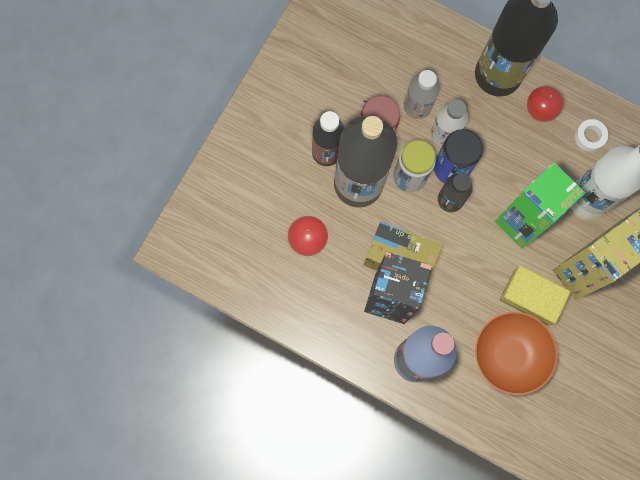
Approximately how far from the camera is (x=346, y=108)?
1.644m

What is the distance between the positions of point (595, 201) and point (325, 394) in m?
0.873

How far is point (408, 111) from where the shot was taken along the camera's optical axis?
1628mm

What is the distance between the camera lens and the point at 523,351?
5.110 feet

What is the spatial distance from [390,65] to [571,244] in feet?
1.496

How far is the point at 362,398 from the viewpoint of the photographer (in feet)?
7.004

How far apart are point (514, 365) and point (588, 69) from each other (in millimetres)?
1061

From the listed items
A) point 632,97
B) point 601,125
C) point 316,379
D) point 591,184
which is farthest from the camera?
point 632,97

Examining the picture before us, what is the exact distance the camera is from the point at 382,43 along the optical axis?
167.2 centimetres

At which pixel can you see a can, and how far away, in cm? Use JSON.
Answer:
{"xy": [458, 154], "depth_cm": 150.4}

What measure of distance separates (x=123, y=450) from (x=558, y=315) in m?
1.082

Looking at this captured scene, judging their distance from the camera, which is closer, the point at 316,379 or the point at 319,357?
the point at 319,357

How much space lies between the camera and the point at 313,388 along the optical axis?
213.7 centimetres

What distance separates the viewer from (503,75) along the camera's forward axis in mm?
1563

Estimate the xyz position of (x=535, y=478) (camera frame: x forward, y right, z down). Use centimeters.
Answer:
(151.8, 35.9, 39.7)

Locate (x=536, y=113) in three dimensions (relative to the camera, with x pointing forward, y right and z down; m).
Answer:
(1.606, 0.381, -0.223)

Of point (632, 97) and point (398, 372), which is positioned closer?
point (398, 372)

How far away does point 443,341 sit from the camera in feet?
4.135
